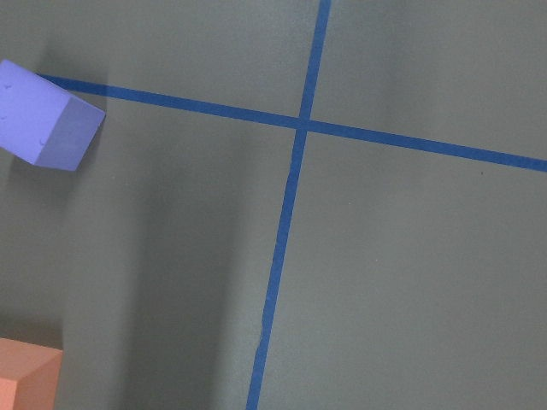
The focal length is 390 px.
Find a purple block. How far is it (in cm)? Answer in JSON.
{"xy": [48, 125], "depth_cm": 29.9}
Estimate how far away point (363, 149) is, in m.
0.355
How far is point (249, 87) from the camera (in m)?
0.357
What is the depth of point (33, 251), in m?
0.360
